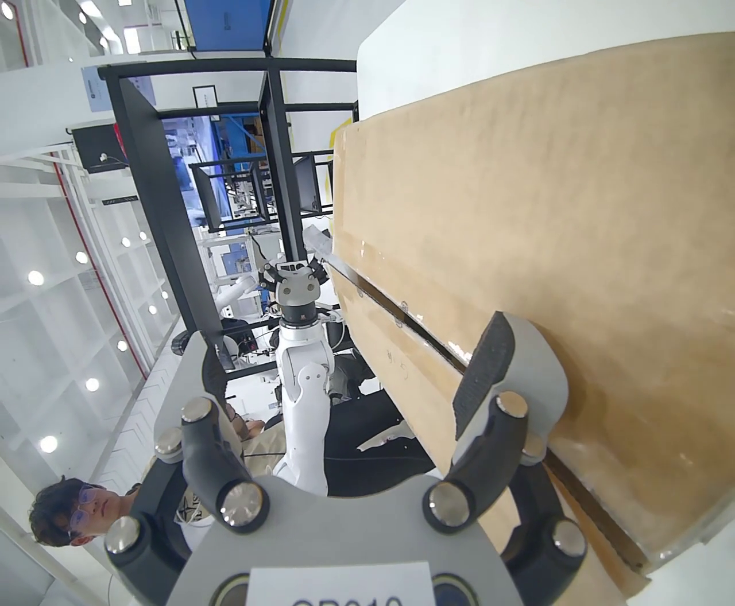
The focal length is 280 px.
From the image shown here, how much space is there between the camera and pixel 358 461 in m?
0.76

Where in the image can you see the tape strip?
(320, 244)

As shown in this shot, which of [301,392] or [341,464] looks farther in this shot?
[341,464]

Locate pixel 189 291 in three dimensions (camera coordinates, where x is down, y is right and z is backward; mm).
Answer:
(-25, -468, -725)

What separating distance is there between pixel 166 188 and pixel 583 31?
0.89m

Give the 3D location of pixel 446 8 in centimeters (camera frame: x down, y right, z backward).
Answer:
(-33.5, 9.2, -28.8)

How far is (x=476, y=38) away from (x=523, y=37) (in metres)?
0.06

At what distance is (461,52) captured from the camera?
288 millimetres

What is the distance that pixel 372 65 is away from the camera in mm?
469

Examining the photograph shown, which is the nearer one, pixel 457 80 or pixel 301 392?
pixel 457 80

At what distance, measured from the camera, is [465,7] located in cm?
26.6

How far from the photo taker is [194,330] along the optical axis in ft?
2.32

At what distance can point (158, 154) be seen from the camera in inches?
27.55

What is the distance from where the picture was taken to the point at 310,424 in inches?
19.71

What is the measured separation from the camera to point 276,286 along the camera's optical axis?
1.441 feet

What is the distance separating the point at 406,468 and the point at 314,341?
53.3 centimetres

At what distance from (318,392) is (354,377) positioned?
89.7 cm
